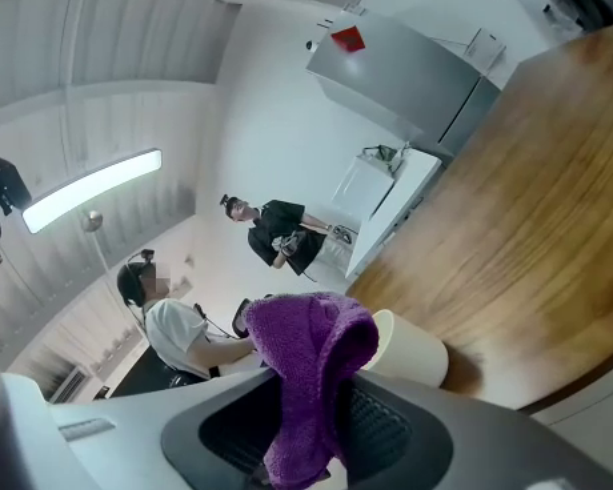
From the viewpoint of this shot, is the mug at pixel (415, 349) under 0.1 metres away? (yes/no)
no
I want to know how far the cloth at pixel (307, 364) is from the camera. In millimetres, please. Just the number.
80
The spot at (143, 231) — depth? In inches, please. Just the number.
96.4
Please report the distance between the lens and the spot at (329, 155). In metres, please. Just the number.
1.974
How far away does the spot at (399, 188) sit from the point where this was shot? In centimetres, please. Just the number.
97.4
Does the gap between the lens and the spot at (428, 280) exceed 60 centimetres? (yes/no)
no
